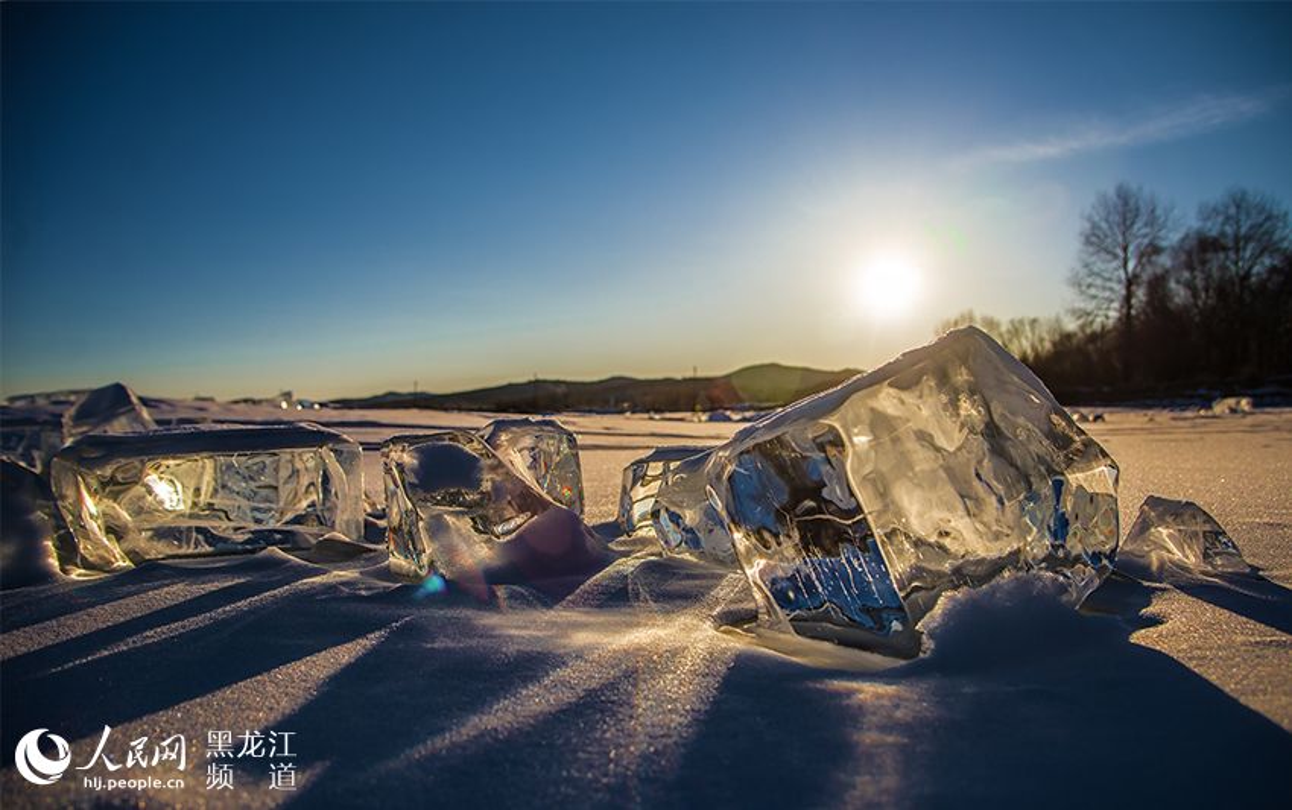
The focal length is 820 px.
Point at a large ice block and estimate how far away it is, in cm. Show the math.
Position in the image: (914, 493)
Endpoints: (731, 532), (1108, 456)
Size in pixels = sqrt((1108 - 731)^2 + (532 - 456)^2) = 385 px
Real size: about 50.0 cm
Distance from the camera = focal length * real size / size in pixels = 820 * 50.0 / 385 = 106.5 cm
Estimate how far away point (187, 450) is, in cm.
148.7
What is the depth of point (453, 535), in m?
1.289
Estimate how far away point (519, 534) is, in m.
1.327
